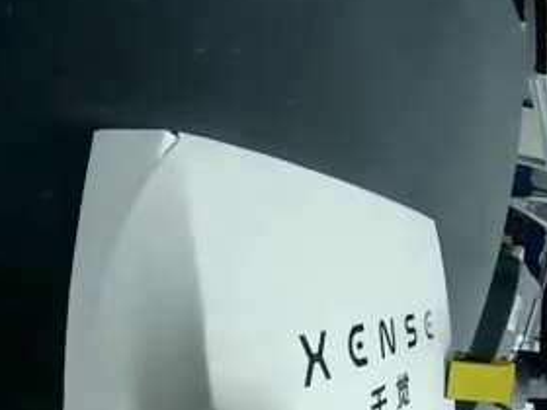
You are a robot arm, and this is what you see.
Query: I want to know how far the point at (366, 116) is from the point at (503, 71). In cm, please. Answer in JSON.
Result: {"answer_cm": 40.7}
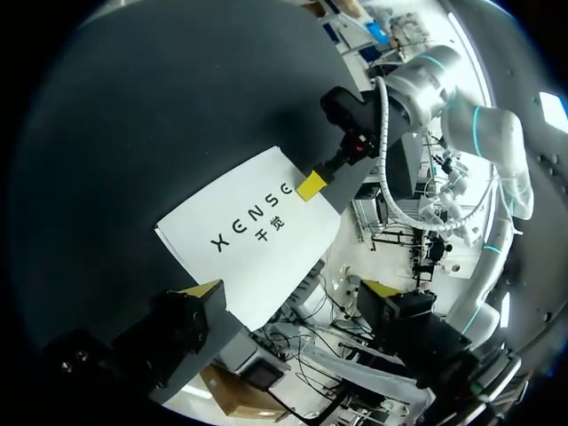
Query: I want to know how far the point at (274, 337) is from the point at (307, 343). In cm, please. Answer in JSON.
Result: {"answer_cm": 24.4}
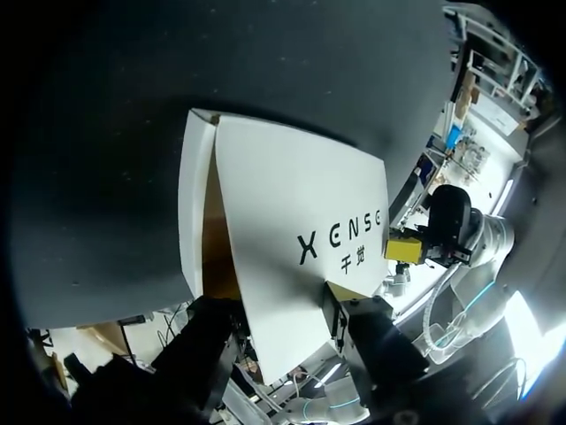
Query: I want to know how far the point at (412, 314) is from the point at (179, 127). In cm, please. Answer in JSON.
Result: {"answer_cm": 507.4}
